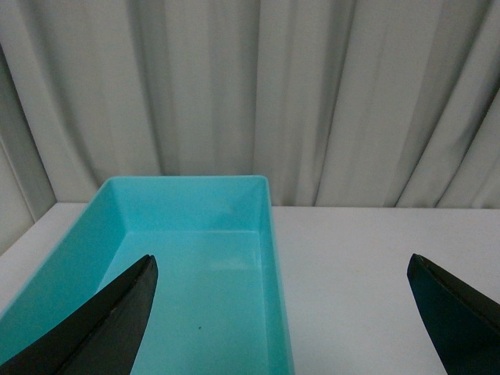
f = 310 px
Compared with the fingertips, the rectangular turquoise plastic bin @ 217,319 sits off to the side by 4.8 centimeters to the left.
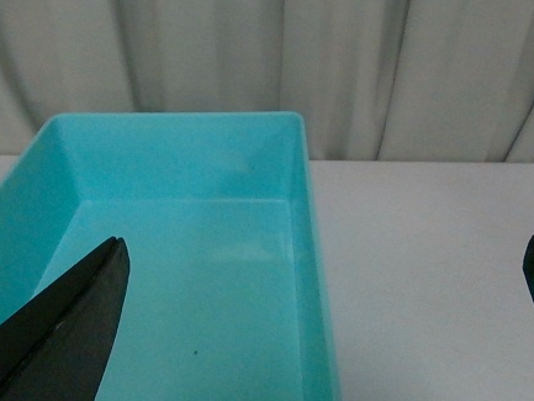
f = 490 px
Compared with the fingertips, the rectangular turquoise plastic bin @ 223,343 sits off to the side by 4.8 centimeters to the left.
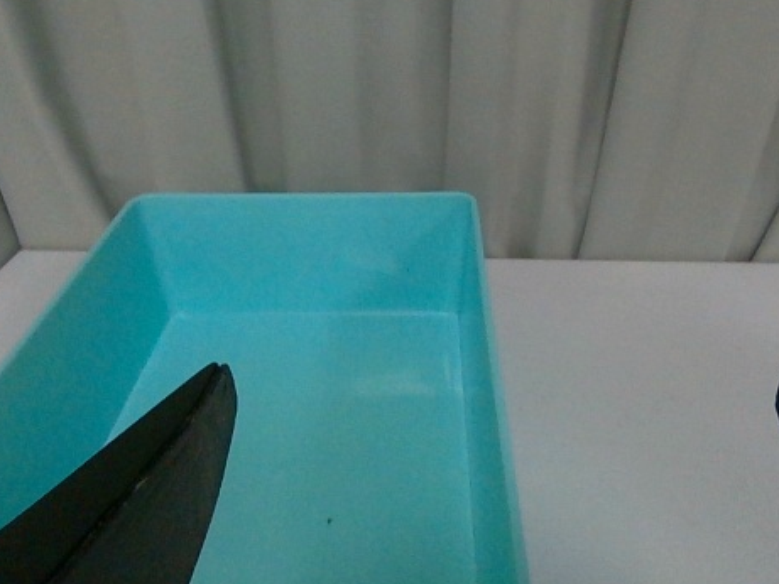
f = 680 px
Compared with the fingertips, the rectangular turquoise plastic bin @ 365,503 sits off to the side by 4.8 centimeters to the left.
